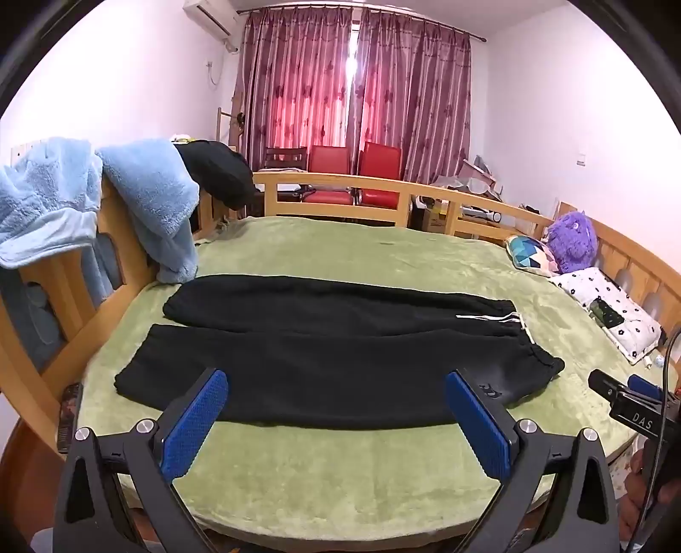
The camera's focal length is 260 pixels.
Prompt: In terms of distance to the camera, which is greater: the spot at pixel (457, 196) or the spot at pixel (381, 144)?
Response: The spot at pixel (381, 144).

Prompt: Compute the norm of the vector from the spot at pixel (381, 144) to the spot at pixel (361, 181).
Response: 140.0 cm.

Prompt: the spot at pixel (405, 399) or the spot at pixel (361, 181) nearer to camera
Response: The spot at pixel (405, 399).

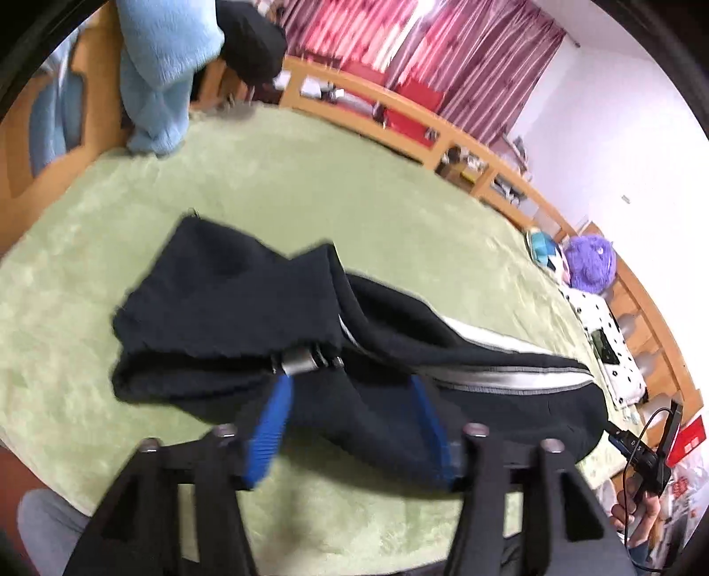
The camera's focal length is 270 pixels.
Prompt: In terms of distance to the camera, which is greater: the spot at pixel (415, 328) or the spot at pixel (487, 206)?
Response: The spot at pixel (487, 206).

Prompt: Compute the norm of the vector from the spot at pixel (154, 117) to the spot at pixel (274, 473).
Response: 63.8 cm.

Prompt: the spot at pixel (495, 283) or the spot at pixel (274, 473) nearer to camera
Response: The spot at pixel (274, 473).

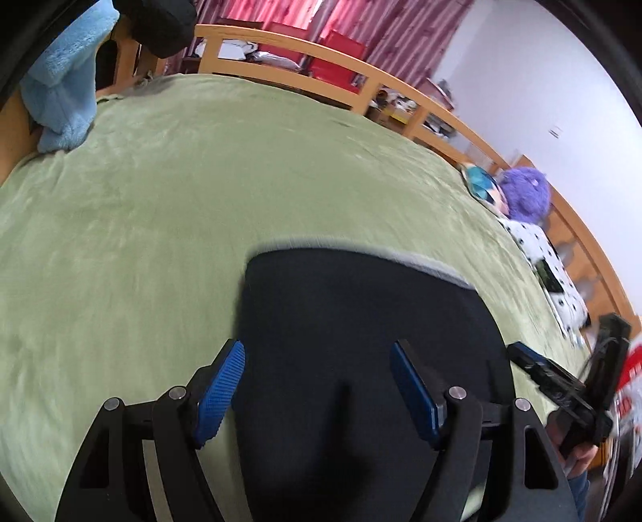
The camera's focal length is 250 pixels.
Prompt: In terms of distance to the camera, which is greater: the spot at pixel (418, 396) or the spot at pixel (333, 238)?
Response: The spot at pixel (333, 238).

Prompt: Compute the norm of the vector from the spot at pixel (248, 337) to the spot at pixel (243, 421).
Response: 5.6 cm.

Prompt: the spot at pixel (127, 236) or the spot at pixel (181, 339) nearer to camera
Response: The spot at pixel (181, 339).

